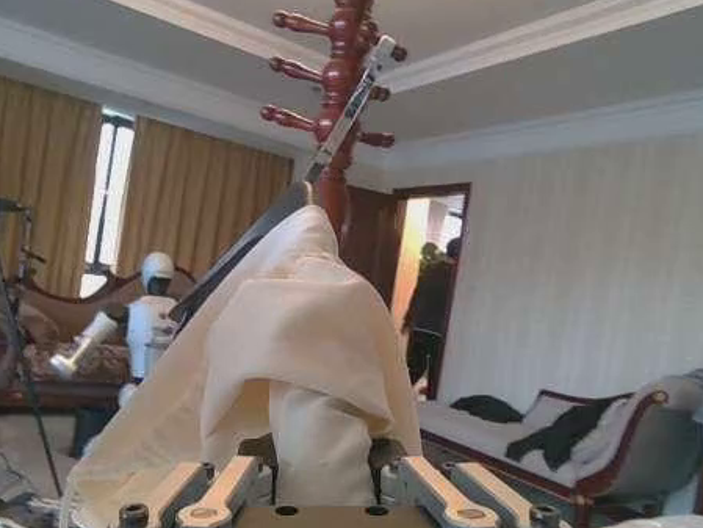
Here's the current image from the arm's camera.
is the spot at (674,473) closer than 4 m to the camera Yes.
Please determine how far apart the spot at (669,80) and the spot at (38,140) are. 4.33 m.
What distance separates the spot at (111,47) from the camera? 4.26 m.
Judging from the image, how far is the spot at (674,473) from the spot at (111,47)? 4.37 m.
